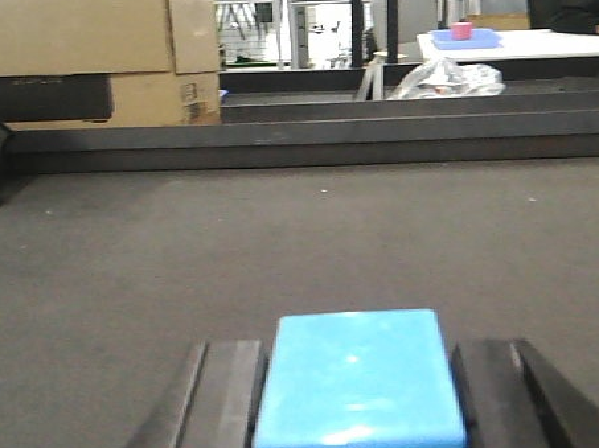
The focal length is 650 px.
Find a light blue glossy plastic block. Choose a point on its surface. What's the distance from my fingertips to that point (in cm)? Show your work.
Where the fingertips would meet: pixel (357, 377), depth ~ 12.0 cm
Light blue glossy plastic block: pixel (360, 438), depth ~ 8.6 cm
Ahead = object depth - fingertip depth = 8.6 - 12.0 = -3.4 cm
Right of the fingertips ~ 0.0 cm
Down from the fingertips ~ -0.1 cm
Distance = sqrt(ahead**2 + right**2 + down**2) = sqrt((-3.4)**2 + 0.0**2 + (-0.1)**2) = 3.4 cm
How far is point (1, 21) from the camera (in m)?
1.128
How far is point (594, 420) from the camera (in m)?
0.093
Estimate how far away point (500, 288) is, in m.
0.732
